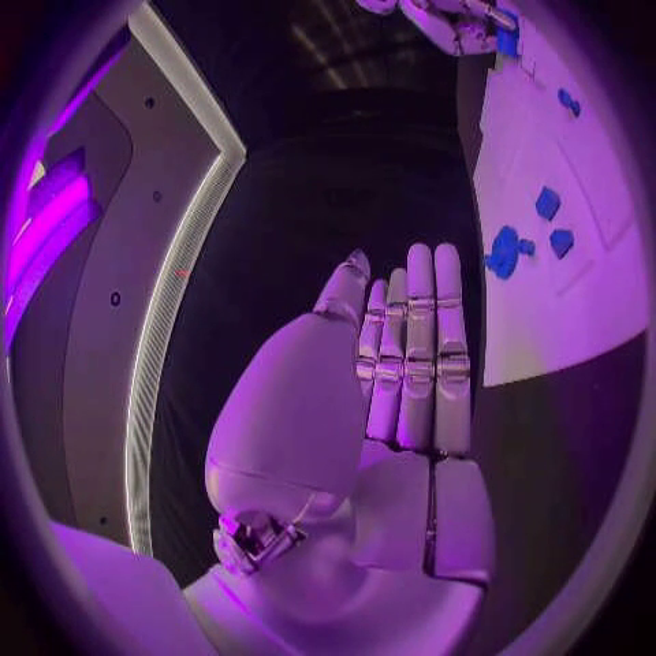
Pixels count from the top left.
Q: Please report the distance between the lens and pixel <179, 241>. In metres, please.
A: About 1.143 metres
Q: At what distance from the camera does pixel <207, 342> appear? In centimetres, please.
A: About 90.7 centimetres
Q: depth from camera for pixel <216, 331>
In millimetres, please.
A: About 892 millimetres
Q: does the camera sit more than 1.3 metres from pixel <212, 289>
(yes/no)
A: No
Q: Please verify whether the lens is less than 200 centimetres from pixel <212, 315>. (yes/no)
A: Yes
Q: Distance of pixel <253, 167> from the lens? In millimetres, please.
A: About 1324 millimetres
